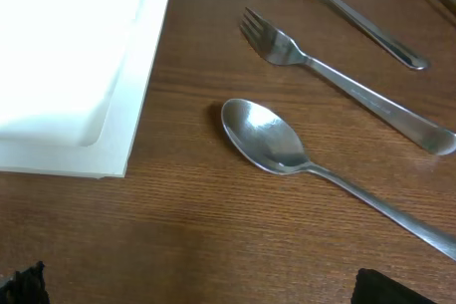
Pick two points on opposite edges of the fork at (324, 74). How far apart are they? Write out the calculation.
True size ≈ 19.4 cm
Edges: (240, 24), (452, 152)
Size in pixels = √((452 - 240)² + (152 - 24)²) = 248 px
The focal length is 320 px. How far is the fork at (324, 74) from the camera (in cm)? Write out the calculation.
Depth = focal length · true size / size in pixels = 320 · 19.4 / 248 = 25.0 cm
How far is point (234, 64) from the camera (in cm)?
27.0
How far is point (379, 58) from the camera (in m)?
0.270
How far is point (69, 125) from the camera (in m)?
0.239
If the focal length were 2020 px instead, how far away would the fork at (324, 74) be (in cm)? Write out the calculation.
Depth = focal length · true size / size in pixels = 2020 · 19.4 / 248 = 158.0 cm
